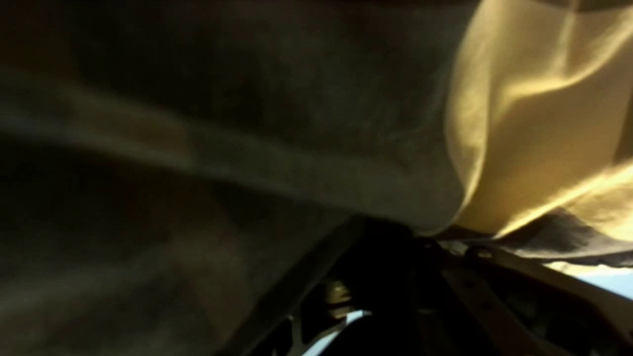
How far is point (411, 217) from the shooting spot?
114mm

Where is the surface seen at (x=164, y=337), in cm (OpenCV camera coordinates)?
(-3.4, 3.4, 7.9)

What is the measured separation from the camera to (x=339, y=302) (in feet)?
0.406

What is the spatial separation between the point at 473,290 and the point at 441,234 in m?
0.035

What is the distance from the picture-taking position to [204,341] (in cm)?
8.3

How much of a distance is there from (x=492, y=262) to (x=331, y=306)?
0.177ft

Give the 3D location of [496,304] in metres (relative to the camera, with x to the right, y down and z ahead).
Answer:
(0.043, 0.030, 0.089)

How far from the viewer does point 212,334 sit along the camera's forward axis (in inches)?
3.32

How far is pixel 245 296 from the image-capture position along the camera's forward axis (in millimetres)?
89

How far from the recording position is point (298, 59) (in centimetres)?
8.4

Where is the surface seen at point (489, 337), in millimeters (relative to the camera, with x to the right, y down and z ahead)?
(36, 33, 76)

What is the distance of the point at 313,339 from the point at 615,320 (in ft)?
0.265

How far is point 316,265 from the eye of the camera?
9.8 cm

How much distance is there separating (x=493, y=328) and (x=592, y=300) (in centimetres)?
3.9

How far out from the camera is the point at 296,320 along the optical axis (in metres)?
0.107

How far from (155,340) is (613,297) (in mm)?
116

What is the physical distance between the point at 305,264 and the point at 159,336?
3.8 cm

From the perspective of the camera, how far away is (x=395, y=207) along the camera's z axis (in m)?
0.109
